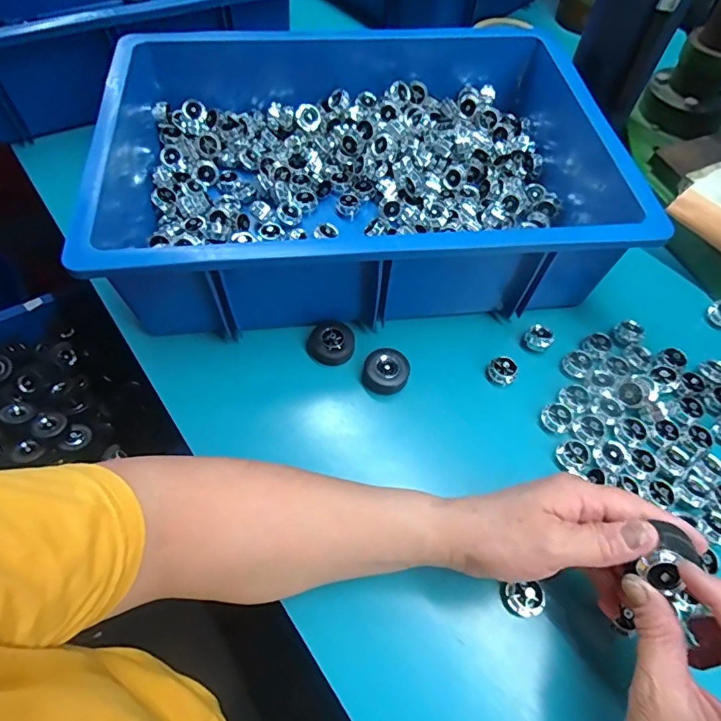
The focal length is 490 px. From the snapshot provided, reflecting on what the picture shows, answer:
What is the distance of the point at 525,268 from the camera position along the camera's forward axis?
0.40 metres

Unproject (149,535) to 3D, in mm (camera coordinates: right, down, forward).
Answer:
(-125, 104, 289)

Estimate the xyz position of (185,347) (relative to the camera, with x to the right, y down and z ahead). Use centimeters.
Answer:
(-15.7, -1.2, 43.5)

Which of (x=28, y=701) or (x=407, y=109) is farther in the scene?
(x=407, y=109)

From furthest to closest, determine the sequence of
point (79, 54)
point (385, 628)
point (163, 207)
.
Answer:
point (79, 54)
point (163, 207)
point (385, 628)

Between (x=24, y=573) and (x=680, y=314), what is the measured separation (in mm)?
560

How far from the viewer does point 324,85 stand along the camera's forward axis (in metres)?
0.58

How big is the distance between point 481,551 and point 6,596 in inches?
9.15

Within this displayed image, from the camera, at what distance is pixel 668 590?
262 millimetres

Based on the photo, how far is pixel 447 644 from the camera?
0.32 meters

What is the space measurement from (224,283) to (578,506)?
0.28 m

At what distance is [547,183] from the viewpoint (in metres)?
0.54

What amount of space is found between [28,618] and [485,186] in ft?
1.68

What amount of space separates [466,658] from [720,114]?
64.9 centimetres

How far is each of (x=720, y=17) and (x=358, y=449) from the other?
0.58m

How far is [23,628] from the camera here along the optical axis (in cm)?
22.3

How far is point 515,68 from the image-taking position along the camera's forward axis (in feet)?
1.85

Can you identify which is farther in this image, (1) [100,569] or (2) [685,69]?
(2) [685,69]

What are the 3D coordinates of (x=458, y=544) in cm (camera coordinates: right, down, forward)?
(5.6, 10.6, 28.0)

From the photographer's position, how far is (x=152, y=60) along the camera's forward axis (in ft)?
1.72

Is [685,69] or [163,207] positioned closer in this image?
[163,207]

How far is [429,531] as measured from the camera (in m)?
0.28

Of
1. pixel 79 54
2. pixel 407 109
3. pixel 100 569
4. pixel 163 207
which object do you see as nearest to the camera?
pixel 100 569
